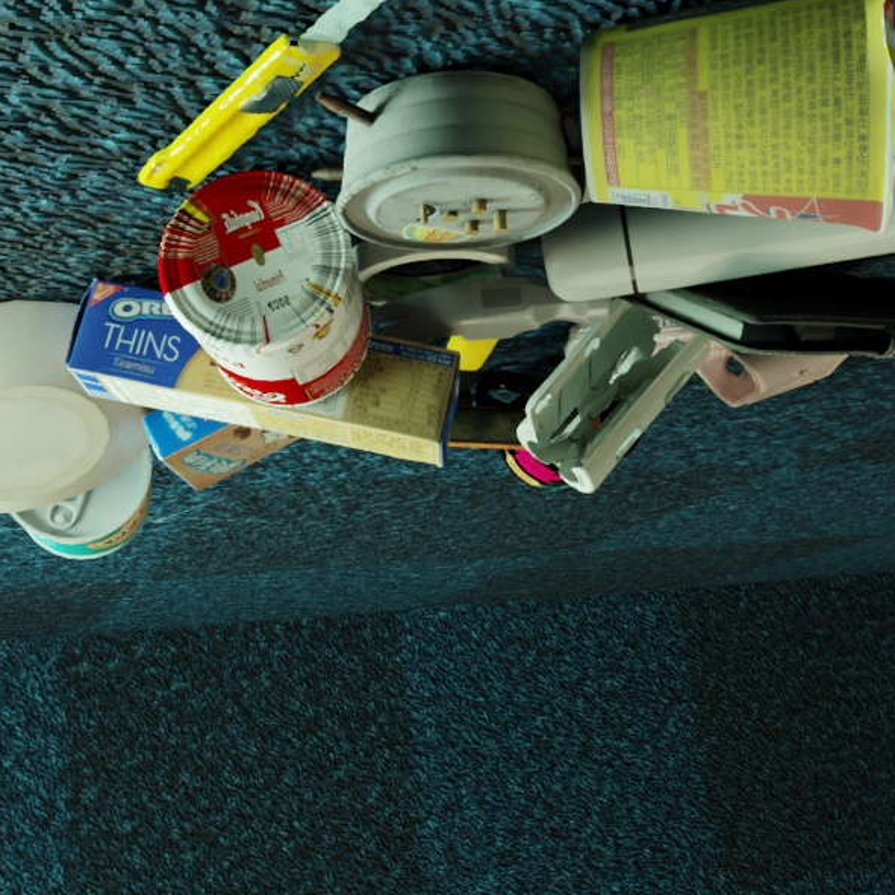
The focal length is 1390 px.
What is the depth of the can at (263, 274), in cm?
67.5
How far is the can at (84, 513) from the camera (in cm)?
98.0
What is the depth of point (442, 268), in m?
0.76
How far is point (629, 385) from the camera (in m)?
0.82
